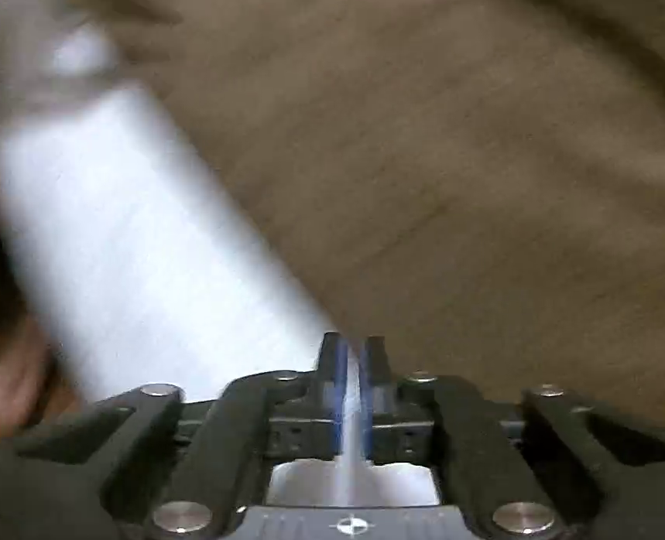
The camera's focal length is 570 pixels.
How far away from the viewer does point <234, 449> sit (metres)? 0.076 metres
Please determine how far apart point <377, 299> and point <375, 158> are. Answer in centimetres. 6.5 centimetres
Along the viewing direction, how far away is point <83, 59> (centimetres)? 27.7 centimetres
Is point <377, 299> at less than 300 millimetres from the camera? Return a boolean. True
